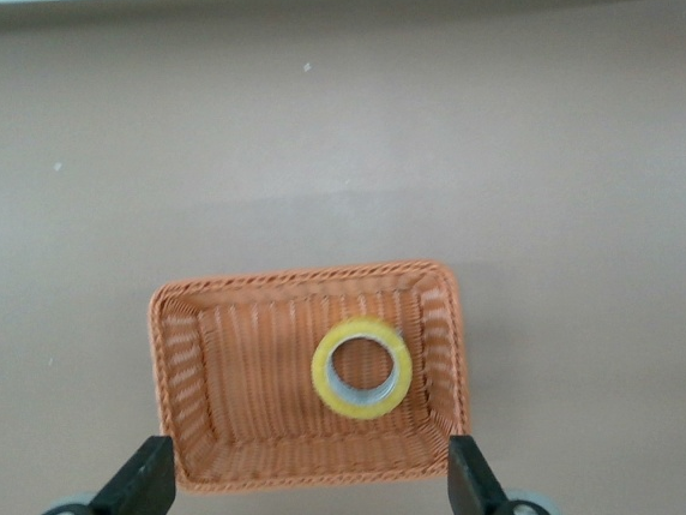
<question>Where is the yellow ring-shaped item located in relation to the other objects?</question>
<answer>Inside the woven basket</answer>
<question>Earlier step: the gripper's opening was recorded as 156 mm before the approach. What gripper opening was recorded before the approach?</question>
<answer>156 mm</answer>
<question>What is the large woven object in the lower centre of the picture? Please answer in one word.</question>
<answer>Basket</answer>
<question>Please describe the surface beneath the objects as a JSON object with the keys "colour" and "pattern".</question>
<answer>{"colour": "grey", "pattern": "plain"}</answer>
<question>I'd like the distance from the camera to the basket at [184, 373]. Tell me briefly.</question>
<answer>Close to 0.539 metres.</answer>
<question>Based on this photo, what's the distance between the basket at [184, 373] and the tape at [362, 369]? Tell me briefly.</question>
<answer>Straight line: 0.212 metres.</answer>
